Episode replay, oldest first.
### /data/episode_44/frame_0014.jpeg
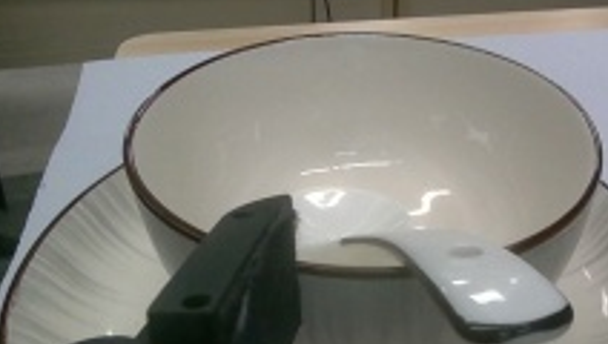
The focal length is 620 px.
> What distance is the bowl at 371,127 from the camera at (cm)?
20.2
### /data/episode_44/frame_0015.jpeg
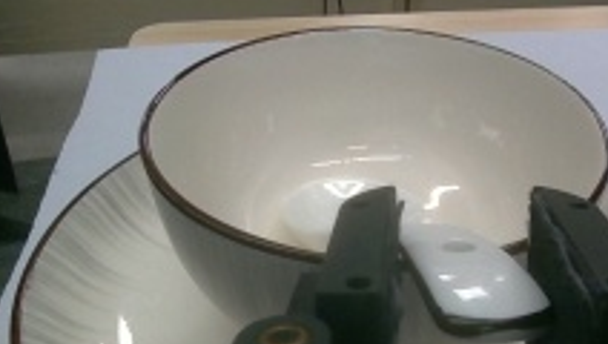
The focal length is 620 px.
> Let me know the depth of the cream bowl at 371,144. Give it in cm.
20.4
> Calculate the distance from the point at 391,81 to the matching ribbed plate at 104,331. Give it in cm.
11.3
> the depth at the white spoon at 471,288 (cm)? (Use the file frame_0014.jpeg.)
8.8
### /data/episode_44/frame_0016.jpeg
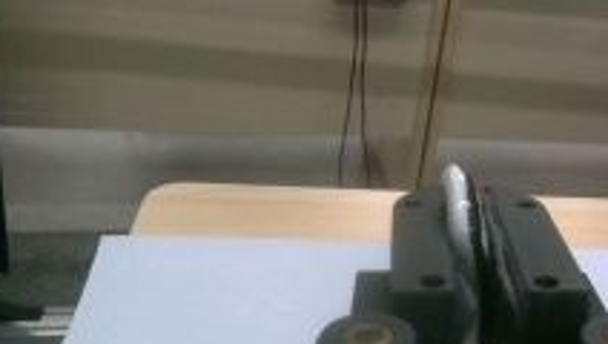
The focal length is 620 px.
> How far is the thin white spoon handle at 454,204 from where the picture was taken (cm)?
10.4
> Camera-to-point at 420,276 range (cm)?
8.1
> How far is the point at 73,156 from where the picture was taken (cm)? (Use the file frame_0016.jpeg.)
171.3
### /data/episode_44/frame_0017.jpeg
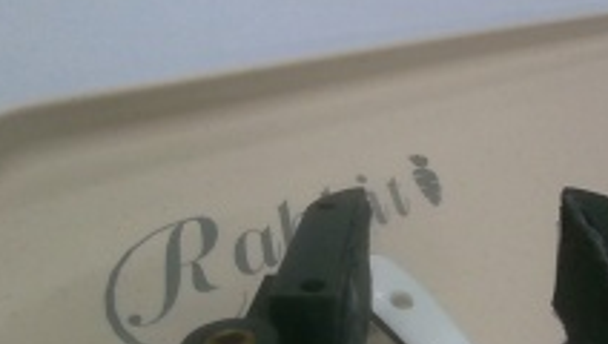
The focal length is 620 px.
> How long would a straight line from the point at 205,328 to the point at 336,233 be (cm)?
2.4
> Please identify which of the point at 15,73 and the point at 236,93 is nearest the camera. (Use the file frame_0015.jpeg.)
point at 236,93
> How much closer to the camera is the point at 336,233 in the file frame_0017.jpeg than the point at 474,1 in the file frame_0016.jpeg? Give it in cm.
122.7
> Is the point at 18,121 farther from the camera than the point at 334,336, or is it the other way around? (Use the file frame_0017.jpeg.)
point at 18,121
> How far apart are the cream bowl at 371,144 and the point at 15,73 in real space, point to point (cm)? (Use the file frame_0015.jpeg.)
176.3
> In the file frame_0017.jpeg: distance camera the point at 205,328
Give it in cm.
7.3
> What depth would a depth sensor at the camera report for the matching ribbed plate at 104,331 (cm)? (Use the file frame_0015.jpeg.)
18.2
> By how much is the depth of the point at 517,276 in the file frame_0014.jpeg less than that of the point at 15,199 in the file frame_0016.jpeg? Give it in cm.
145.7
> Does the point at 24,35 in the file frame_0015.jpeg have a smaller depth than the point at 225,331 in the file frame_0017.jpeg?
Nope.
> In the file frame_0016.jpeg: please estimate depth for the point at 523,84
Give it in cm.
139.6
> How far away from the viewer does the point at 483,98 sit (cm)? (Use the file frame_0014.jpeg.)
18.6
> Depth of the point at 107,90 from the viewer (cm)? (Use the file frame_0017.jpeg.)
16.4
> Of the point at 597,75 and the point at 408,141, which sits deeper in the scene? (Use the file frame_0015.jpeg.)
point at 597,75
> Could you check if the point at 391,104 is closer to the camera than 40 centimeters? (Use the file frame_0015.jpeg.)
Yep.
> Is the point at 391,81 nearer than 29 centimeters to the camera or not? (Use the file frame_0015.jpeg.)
Yep.
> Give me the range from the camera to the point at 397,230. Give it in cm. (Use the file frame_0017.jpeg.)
16.9
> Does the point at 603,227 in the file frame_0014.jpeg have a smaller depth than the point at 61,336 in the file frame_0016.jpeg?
Yep.
